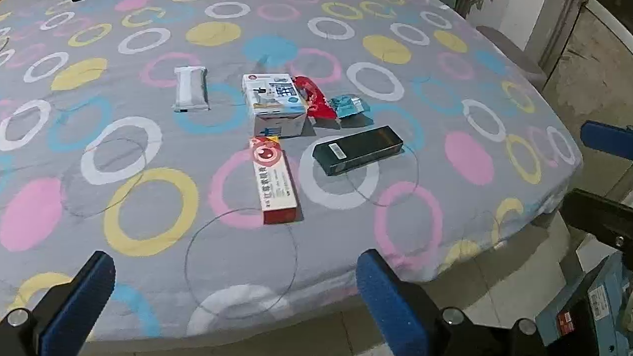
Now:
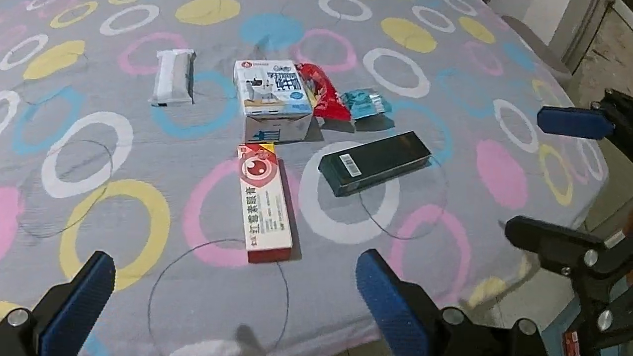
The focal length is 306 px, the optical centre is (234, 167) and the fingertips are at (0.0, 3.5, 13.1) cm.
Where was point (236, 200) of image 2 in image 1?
[251, 178]
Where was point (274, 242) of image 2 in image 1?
[283, 204]
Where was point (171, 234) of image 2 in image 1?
[200, 206]
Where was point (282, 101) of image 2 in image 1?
[282, 104]
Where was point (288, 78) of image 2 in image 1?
[285, 87]
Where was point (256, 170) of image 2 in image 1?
[265, 155]
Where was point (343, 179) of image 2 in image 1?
[333, 161]
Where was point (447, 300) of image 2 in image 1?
[424, 258]
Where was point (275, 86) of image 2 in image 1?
[276, 93]
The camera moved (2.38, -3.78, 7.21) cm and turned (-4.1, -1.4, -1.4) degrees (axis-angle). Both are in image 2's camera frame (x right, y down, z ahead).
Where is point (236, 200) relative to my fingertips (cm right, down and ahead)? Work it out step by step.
Same point in image 1: (251, 178)
Lens distortion: small
Without the rotation = (251, 178) rotated by (4.1, 1.4, 1.4) degrees = (259, 157)
Parallax in y = 157 − 200 = -43 px
Pixels from centre = 157 − 167 = -10 px
Depth = (focal length × move down − pixels from centre × move ahead) / parallax = (306 × (-3.78) − (-10) × 7.21) / (-43) = (-1156.68 − (-72.1)) / (-43) = -1084.58 / (-43) = 25.2 cm
Right of the camera = (x − centre x) × depth / focal length = (236 − 234) × 25.2 / 306 = 0.2 cm
Down from the camera = (y − centre y) × depth / focal length = (200 − 167) × 25.2 / 306 = 2.7 cm
From the fingertips = (right, down, depth) − fingertips = (0.2, 2.7, 25.2) − (0.0, 3.5, 13.1) = (0.2, -0.8, 12.1) cm
Is that point where the fingertips would close? no
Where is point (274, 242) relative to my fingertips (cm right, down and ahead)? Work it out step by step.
Same point in image 1: (283, 204)
Lens distortion: small
Without the rotation = (283, 204) rotated by (4.1, 1.4, 1.4) degrees = (290, 183)
Parallax in y = 183 − 242 = -59 px
Pixels from centre = 183 − 167 = 16 px
Depth = (focal length × move down − pixels from centre × move ahead) / parallax = (306 × (-3.78) − 16 × 7.21) / (-59) = (-1156.68 − 115.36) / (-59) = -1272.04 / (-59) = 21.6 cm
Right of the camera ≈ 2.9 cm
Down from the camera ≈ 5.5 cm
From the fingertips = (right, down, depth) − fingertips = (2.9, 5.5, 21.6) − (0.0, 3.5, 13.1) = (2.9, 2.0, 8.5) cm
Is that point where the fingertips would close? no
